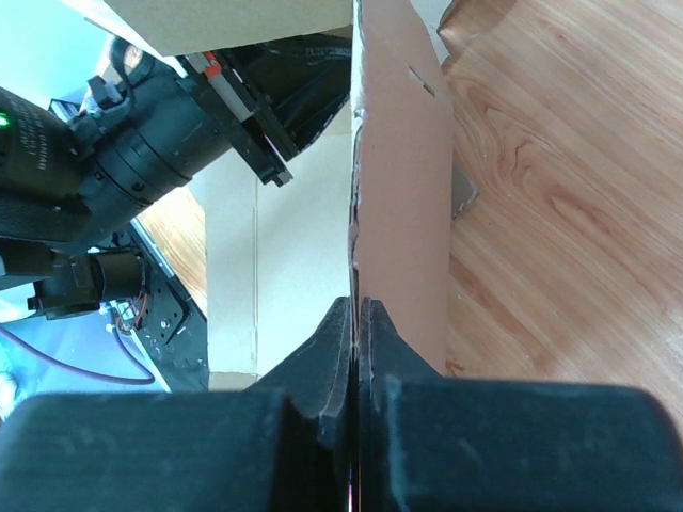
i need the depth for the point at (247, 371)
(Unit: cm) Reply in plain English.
The camera is separated from the point at (247, 371) by 49 centimetres.
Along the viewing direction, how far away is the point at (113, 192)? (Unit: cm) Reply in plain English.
The z-distance from the camera to the point at (113, 192) is 23 centimetres.
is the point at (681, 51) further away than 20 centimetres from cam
yes
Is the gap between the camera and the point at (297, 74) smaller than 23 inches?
yes
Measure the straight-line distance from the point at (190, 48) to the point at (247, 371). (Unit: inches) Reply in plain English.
The point at (247, 371) lies at a distance from the point at (190, 48) of about 14 inches.
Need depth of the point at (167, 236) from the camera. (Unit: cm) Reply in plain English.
The distance between the lens and the point at (167, 236) is 58 centimetres.
